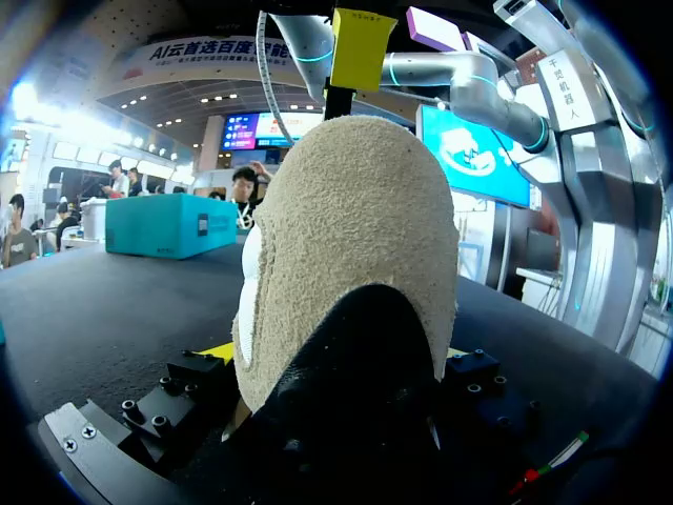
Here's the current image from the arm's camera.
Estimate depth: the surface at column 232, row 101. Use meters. 5.34
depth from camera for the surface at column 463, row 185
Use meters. 1.38
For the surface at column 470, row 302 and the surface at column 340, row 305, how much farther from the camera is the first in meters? 0.24
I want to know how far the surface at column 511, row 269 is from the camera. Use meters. 1.58
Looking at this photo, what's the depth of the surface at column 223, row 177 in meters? 5.14
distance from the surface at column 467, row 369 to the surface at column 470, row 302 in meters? 0.27
